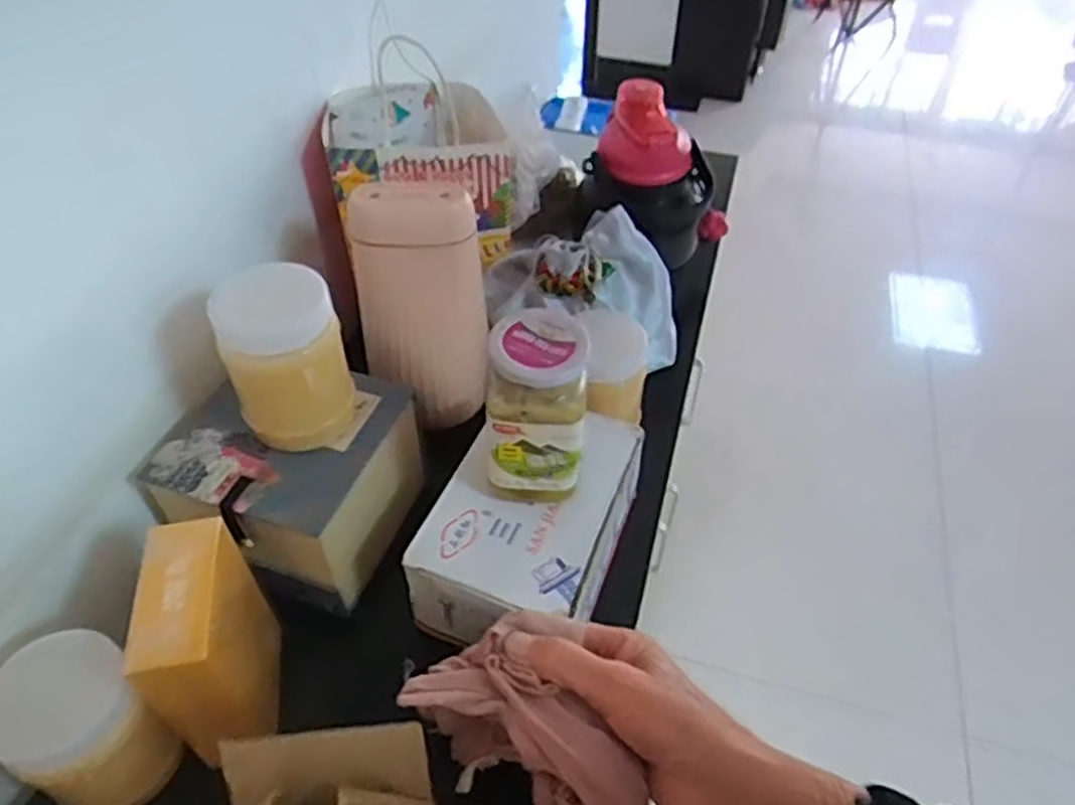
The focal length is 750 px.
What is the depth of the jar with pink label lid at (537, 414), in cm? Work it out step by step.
Endpoints: (540, 308), (532, 497)
True span: about 12.2 cm
Span in the image = sqrt((540 - 532)^2 + (497 - 308)^2) = 189 px
Depth = focal length * true span / span in the image = 750 * 12.2 / 189 = 48.4 cm
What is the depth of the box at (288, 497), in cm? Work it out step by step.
Endpoints: (182, 417), (395, 539)
True span: about 18.0 cm
Span in the image = sqrt((395 - 182)^2 + (539 - 417)^2) = 245 px
Depth = focal length * true span / span in the image = 750 * 18.0 / 245 = 55.1 cm
